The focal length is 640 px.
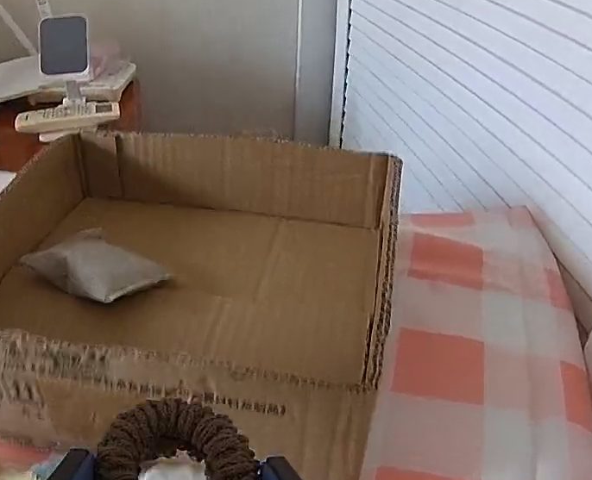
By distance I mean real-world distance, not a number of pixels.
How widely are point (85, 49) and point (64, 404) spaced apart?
0.599m

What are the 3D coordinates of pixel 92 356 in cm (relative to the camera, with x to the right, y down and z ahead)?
(-8.6, 4.9, 26.2)

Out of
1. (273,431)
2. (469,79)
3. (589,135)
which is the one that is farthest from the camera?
(469,79)

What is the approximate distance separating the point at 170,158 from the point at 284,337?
0.187 meters

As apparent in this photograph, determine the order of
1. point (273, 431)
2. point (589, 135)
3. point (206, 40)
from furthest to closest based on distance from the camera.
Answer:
point (206, 40) > point (589, 135) > point (273, 431)

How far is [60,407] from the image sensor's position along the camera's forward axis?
0.284 metres

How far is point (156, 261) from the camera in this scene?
0.436 m

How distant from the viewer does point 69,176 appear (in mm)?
478

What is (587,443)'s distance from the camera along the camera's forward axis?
1.095 feet

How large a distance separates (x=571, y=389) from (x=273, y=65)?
83.6 centimetres

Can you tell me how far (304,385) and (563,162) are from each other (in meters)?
0.353

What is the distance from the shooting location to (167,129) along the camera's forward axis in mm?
1104

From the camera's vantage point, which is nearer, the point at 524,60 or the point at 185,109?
the point at 524,60

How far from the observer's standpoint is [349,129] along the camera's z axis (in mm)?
1049

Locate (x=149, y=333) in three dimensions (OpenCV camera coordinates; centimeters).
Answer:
(-8.6, 5.5, 36.8)

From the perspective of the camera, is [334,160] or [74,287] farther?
[334,160]

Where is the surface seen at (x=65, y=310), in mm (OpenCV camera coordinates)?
(-142, 43, 378)

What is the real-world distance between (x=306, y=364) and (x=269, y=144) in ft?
0.600

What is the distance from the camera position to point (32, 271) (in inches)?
16.05

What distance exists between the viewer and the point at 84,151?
48.6 cm

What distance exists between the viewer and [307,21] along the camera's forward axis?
1035 millimetres

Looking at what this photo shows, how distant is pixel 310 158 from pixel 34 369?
0.863 ft
